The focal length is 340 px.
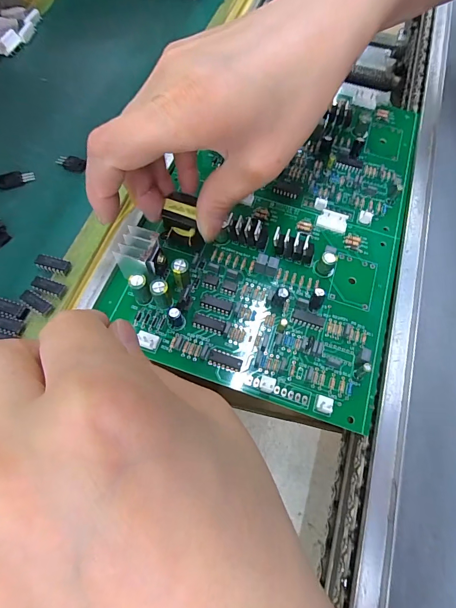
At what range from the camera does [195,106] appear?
133 mm

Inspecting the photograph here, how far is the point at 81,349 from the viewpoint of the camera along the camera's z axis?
8.7cm

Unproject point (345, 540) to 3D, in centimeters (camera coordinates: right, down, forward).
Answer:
(5.6, 11.2, 16.3)

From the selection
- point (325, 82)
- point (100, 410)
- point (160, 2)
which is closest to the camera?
point (100, 410)

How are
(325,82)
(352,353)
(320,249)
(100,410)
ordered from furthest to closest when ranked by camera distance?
1. (320,249)
2. (352,353)
3. (325,82)
4. (100,410)

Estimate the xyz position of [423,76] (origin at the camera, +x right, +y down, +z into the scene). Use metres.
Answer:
(0.175, -0.204, 0.308)

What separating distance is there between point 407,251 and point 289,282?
0.08 meters

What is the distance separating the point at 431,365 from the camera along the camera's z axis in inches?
7.29

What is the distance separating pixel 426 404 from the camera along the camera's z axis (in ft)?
0.58

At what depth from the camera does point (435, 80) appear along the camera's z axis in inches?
11.64

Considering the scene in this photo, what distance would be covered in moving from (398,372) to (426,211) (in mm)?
117

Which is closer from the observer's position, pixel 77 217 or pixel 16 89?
pixel 77 217

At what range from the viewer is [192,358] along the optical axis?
0.630 feet

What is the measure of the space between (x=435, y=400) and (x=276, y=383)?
82mm

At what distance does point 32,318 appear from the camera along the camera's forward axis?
18.5 centimetres

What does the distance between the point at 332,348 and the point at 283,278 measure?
0.05 meters

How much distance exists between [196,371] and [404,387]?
0.11 m

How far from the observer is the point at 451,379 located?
0.598ft

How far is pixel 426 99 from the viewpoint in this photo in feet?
0.95

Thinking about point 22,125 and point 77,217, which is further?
point 22,125

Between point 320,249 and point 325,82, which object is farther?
point 320,249

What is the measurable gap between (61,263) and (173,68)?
0.11 meters

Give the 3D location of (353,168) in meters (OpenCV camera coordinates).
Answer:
(0.092, -0.099, 0.252)
